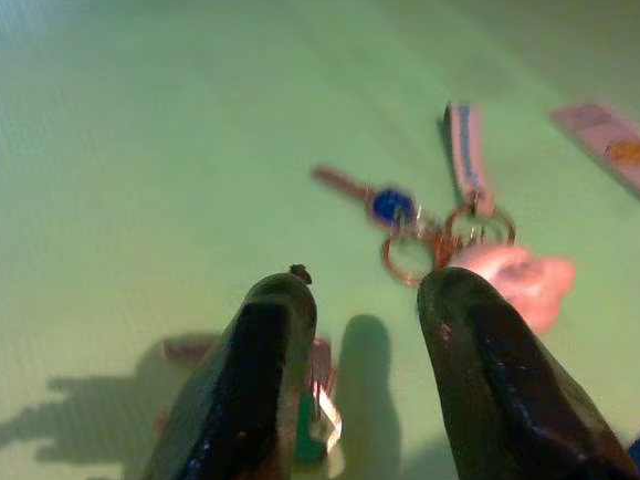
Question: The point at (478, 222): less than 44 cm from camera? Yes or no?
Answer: yes

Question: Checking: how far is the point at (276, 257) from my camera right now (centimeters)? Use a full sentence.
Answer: The point at (276, 257) is at a depth of 17.6 cm.

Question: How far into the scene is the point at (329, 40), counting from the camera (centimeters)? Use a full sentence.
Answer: The depth of the point at (329, 40) is 28.3 cm.

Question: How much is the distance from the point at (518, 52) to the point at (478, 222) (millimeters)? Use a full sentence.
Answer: The estimated distance from the point at (478, 222) to the point at (518, 52) is 182 mm.

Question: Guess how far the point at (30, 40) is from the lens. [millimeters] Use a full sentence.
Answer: The z-distance from the camera to the point at (30, 40) is 241 mm.

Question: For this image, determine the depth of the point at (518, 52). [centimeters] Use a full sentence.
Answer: Relative to the camera, the point at (518, 52) sits at a depth of 31.3 cm.

